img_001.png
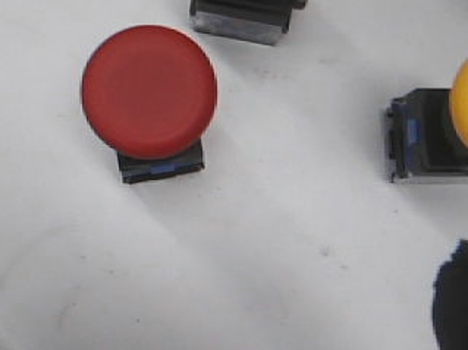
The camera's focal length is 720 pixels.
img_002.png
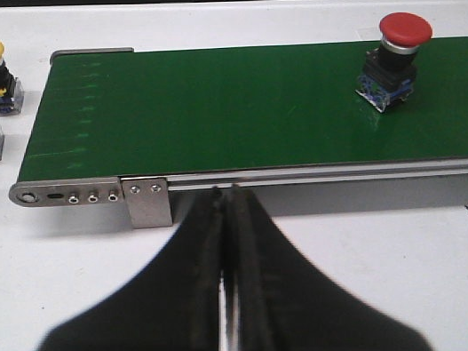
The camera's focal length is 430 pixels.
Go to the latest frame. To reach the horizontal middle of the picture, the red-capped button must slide left.
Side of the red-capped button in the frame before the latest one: left.
